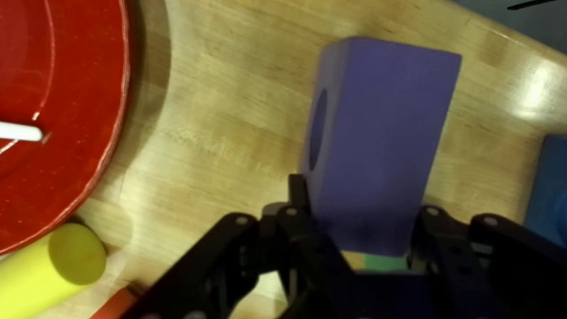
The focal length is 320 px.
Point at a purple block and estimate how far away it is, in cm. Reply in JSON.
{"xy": [390, 133], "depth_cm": 11.1}
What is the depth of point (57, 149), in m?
0.172
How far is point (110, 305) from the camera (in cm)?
18.4
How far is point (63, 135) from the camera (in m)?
0.171
